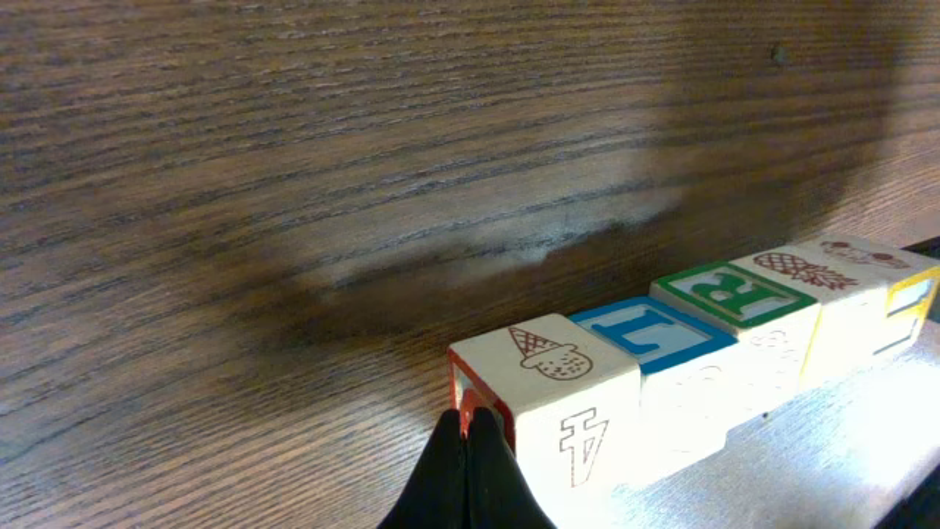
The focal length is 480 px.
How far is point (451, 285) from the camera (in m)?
0.107
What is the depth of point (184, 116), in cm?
7.3
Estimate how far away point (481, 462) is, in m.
0.073
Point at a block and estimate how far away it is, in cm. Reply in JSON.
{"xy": [765, 313], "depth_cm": 11.6}
